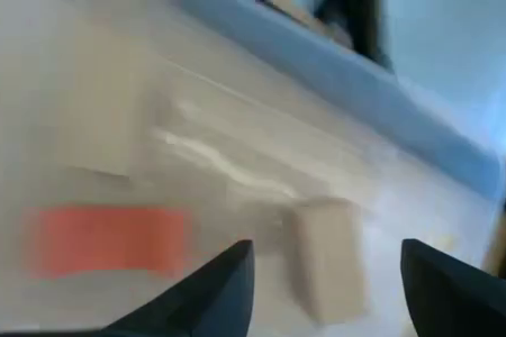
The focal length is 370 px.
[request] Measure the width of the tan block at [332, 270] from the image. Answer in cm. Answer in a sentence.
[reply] The tan block at [332, 270] is approximately 3.4 cm in width.
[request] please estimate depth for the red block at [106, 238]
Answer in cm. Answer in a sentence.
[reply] The camera sees the red block at [106, 238] at a depth of 16.9 cm.
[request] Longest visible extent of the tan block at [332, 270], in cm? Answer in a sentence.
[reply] The physical length of the tan block at [332, 270] comes to roughly 6.4 cm.
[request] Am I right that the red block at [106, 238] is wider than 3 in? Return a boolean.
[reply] false
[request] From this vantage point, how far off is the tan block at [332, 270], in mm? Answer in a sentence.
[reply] The camera sees the tan block at [332, 270] at a depth of 191 mm.
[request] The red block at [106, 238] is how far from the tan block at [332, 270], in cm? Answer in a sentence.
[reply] The real-world distance between the tan block at [332, 270] and the red block at [106, 238] is approximately 11.1 cm.
